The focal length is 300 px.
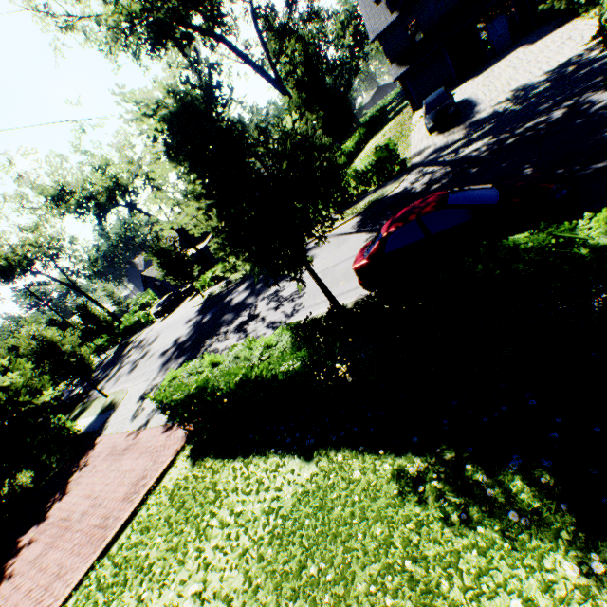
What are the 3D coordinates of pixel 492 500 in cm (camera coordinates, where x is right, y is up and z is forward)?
(207, -215, 331)

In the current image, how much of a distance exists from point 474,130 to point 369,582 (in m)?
19.1

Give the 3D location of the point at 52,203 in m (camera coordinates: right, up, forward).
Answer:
(-18.73, 7.47, 22.66)

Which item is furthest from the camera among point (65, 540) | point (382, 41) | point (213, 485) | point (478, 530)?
point (382, 41)

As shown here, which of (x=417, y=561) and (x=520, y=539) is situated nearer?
(x=520, y=539)

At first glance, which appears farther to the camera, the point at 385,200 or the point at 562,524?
the point at 385,200

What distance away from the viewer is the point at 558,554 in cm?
272

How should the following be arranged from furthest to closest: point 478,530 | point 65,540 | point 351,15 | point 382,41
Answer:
point 351,15, point 382,41, point 65,540, point 478,530

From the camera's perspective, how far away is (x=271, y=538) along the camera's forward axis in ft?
14.8

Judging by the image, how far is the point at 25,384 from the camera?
49.6ft

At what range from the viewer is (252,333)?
12.8 metres

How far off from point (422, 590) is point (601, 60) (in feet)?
62.1

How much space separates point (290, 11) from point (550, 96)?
54.1ft

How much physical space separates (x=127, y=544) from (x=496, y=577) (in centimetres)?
712

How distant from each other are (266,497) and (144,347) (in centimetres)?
2523

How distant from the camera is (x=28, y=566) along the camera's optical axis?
8.14 m

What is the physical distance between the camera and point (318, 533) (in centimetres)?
417

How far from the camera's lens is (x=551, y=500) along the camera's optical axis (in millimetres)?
3037

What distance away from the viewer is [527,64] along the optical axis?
17.5 m

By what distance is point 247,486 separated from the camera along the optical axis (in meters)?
5.77

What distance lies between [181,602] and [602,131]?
1396 cm

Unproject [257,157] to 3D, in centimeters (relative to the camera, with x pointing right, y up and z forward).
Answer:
(-114, 362, 754)

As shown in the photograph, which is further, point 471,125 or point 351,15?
point 351,15
